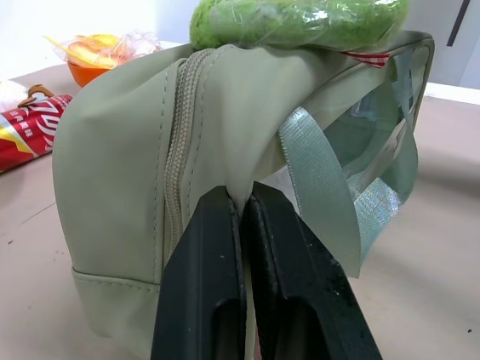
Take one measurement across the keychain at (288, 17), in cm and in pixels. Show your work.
Actual size ≈ 7.6 cm
Edges: (191, 21), (406, 14)
Size in the image = √((406 - 191)² + (21 - 14)²) = 215 px
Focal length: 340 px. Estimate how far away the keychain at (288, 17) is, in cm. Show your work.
Depth = focal length × actual size / size in the image = 340 × 7.6 / 215 = 12.0 cm
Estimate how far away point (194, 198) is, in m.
0.112
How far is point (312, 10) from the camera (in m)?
0.110
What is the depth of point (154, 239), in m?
0.123
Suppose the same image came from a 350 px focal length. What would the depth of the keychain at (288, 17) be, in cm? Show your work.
Depth = focal length × actual size / size in the image = 350 × 7.6 / 215 = 12.4 cm
